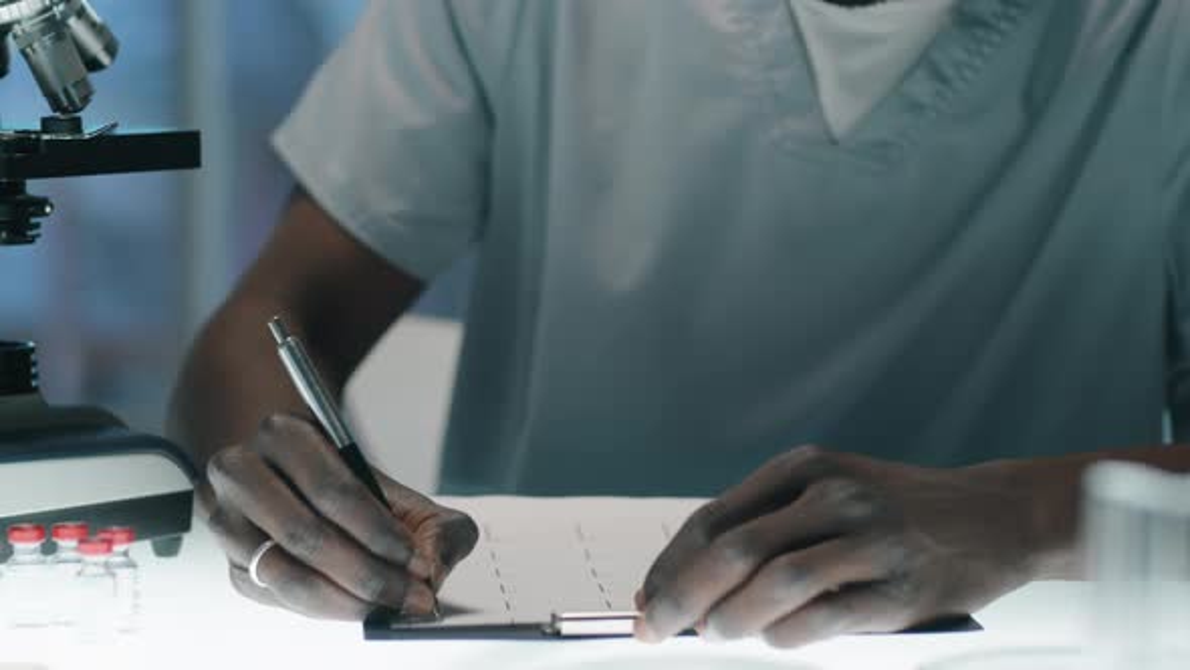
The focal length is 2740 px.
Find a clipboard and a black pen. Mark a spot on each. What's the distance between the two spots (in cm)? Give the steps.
Clipboard: at (557, 570), depth: about 105.9 cm
Black pen: at (329, 418), depth: about 104.1 cm
Difference in the image plane: about 10.5 cm
Depth difference = 105.9 - 104.1 = 1.8 cm
Straight-line distance = sqrt(difference in the image plane^2 + depth difference^2) = sqrt(10.5^2 + 1.8^2) = 10.7 cm
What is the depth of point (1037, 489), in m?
1.064
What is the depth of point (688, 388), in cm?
138.9
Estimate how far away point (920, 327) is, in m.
1.376
